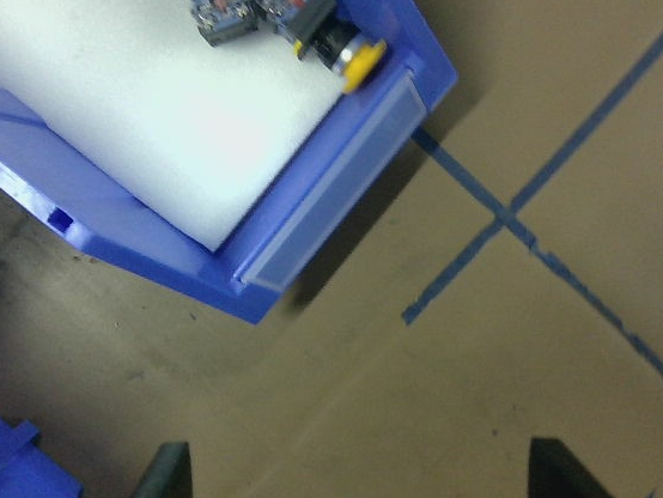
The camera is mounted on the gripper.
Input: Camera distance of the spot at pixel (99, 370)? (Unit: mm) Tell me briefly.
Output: It's roughly 396 millimetres from the lens.
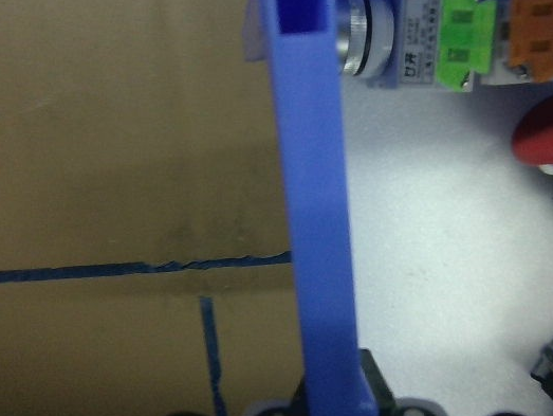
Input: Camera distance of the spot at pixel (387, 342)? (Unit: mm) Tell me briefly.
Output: It's roughly 372 millimetres from the lens.
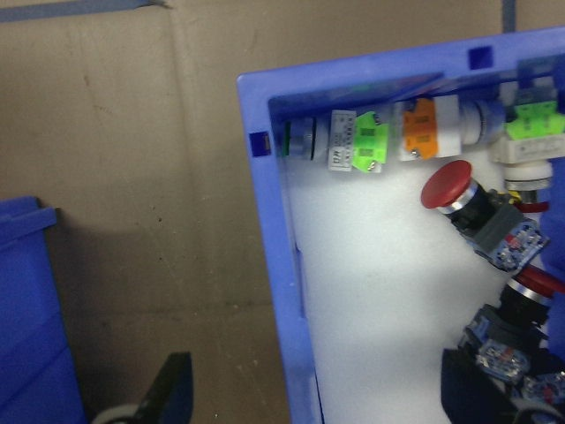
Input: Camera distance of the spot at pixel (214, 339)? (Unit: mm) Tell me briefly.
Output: It's roughly 328 millimetres from the lens.
